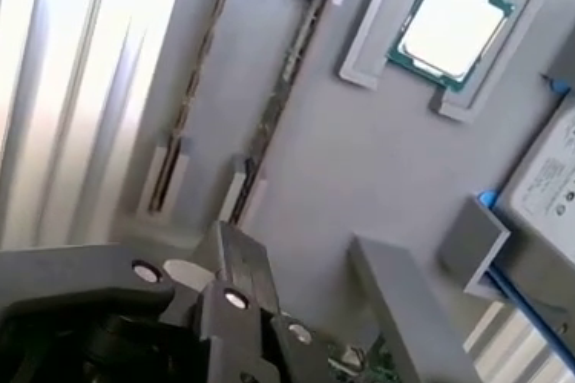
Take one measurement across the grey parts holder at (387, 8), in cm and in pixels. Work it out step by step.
Physical span ≈ 1.6 cm
Endpoints: (370, 1), (407, 16)
Apparent span = √((407 - 370)² + (16 - 1)²) = 40 px
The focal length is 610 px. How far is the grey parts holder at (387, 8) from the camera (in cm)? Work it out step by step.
Depth = focal length · physical span / apparent span = 610 · 1.6 / 40 = 24.4 cm
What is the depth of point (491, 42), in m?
0.24
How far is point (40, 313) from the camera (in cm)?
9.2
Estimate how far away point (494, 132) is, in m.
0.28
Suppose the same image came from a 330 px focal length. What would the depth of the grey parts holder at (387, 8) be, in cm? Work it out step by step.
Depth = focal length · physical span / apparent span = 330 · 1.6 / 40 = 13.2 cm
